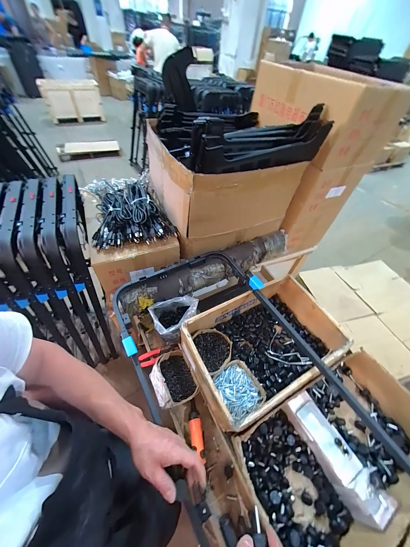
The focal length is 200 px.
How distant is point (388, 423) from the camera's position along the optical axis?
0.697 m

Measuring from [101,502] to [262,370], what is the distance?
584mm

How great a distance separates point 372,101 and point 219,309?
86.4cm

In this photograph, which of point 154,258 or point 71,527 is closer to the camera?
point 71,527

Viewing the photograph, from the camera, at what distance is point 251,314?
0.922 m

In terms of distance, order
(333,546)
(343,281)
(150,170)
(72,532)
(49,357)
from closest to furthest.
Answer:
1. (72,532)
2. (49,357)
3. (333,546)
4. (150,170)
5. (343,281)

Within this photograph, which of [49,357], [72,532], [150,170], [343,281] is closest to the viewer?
[72,532]

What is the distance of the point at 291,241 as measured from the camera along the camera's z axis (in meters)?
1.155

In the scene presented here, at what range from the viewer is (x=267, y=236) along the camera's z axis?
1024 millimetres

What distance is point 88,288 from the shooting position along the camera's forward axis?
820mm

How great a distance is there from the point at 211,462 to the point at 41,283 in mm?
817

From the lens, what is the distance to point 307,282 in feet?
5.907

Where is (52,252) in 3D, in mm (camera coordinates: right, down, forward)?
(-507, -70, 683)

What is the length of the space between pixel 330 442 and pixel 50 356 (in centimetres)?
78.7

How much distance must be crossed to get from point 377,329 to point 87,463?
1958 millimetres

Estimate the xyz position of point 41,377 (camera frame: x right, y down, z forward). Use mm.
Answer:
(-310, 198, 388)

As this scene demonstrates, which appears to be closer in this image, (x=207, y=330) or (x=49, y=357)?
(x=49, y=357)

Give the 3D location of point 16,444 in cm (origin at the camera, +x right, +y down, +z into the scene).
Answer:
(-21.8, 19.7, 23.7)

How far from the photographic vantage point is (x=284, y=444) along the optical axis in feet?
2.102

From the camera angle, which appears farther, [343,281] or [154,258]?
[343,281]

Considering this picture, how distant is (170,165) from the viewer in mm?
752

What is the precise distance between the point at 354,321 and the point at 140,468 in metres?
1.787

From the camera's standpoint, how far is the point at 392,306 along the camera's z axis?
171.2 centimetres
